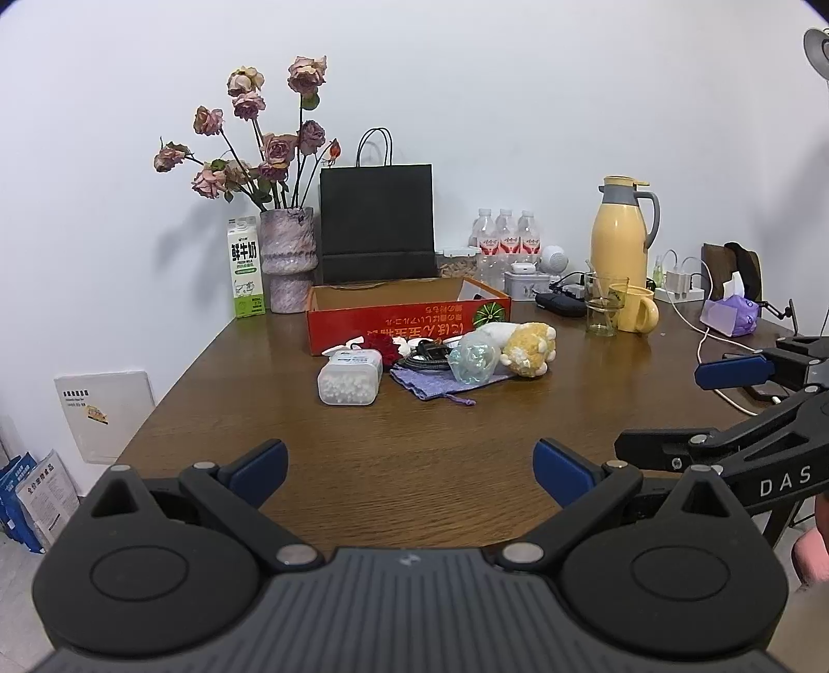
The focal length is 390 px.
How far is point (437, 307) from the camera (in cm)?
60.0
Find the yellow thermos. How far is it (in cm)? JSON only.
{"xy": [622, 233], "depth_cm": 71.7}
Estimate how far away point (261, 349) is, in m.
0.629
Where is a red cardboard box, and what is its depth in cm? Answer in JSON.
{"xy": [407, 320], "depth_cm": 59.8}
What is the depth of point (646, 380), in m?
0.466
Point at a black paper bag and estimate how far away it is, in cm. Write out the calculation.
Location: (377, 223)
Edges: (320, 208), (432, 202)
Span in the image = sqrt((432 - 320)^2 + (208 - 202)^2) = 112 px
Real span ≈ 25.1 cm
Depth = focal length * real span / span in the image = 390 * 25.1 / 112 = 87.4 cm
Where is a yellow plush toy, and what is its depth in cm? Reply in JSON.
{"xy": [529, 350], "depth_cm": 46.4}
